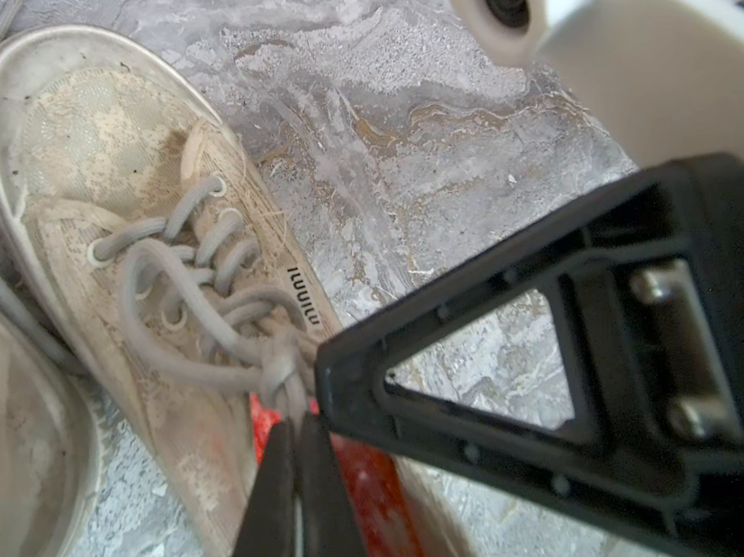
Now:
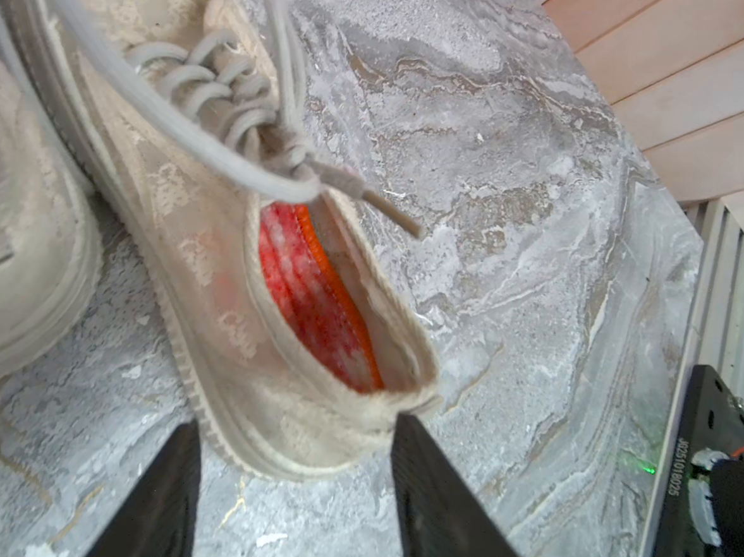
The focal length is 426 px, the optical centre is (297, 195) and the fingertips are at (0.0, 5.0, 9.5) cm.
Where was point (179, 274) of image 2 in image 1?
[184, 493]
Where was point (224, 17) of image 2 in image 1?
[205, 154]
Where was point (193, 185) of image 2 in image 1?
[185, 386]
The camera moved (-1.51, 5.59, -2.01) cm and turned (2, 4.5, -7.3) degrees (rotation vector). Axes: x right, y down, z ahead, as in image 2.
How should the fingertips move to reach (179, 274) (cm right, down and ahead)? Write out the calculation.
In image 1: (184, 493)
Lens distortion: small
Corrected for the turn = (184, 493) rotated by (-2, -4.5, 7.3) degrees = (104, 505)
Shift in y = 505 - 274 = 231 px
Pixels from centre = 505 - 195 = 310 px
Depth = (focal length * move down - pixels from centre * move ahead) / shift = (426 * 5.59 - 310 * (-2.01)) / 231 = (2381.34 - (-623.1)) / 231 = 3004.44 / 231 = 13.0 cm
Right of the camera = (x - centre x) * depth / focal length = (179 - 297) * 13.0 / 426 = -3.6 cm
Down from the camera = (y - centre y) * depth / focal length = (274 - 195) * 13.0 / 426 = 2.4 cm
From the fingertips = (right, down, depth) - fingertips = (-3.6, 2.4, 13.0) - (0.0, 5.0, 9.5) = (-3.6, -2.6, 3.5) cm
Between the fingers? no
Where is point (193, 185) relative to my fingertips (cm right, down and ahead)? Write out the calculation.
In image 1: (185, 386)
Lens distortion: small
Corrected for the turn = (185, 386) rotated by (-2, -4.5, 7.3) degrees = (121, 391)
Shift in y = 391 - 185 = 206 px
Pixels from centre = 391 - 195 = 196 px
Depth = (focal length * move down - pixels from centre * move ahead) / shift = (426 * 5.59 - 196 * (-2.01)) / 206 = (2381.34 - (-393.96)) / 206 = 2775.3 / 206 = 13.5 cm
Right of the camera = (x - centre x) * depth / focal length = (193 - 297) * 13.5 / 426 = -3.3 cm
Down from the camera = (y - centre y) * depth / focal length = (185 - 195) * 13.5 / 426 = -0.3 cm
From the fingertips = (right, down, depth) - fingertips = (-3.3, -0.3, 13.5) - (0.0, 5.0, 9.5) = (-3.3, -5.3, 4.0) cm
Between the fingers? no
